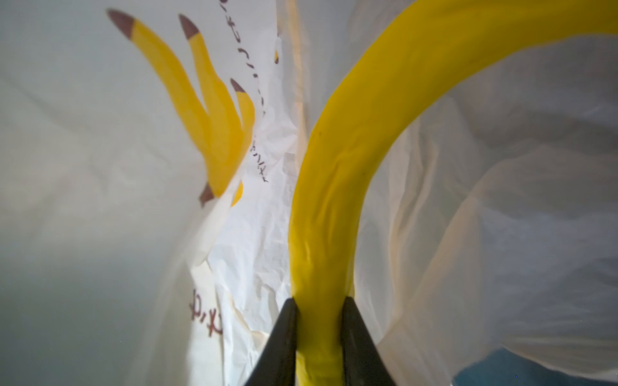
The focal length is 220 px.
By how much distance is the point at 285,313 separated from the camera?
3.03 inches

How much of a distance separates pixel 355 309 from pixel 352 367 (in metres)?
0.017

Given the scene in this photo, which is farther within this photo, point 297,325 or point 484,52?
point 297,325

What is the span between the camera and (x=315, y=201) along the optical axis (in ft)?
0.242

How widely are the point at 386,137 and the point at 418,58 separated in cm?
2.2

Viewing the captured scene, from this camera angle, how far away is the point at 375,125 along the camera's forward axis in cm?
6.6

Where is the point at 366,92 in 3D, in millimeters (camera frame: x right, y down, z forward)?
(15, -26, 64)

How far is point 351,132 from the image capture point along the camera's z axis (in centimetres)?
6.7

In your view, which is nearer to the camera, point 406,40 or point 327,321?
point 406,40

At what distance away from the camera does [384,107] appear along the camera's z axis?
0.064 m

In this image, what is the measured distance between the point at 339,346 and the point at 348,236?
0.131 feet

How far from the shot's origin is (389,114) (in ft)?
0.214

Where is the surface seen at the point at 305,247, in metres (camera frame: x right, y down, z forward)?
(-0.004, 0.021, 0.077)

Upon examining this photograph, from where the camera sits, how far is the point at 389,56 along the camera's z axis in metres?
0.061

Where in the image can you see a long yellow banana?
(334, 187)

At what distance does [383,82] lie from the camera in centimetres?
6.3
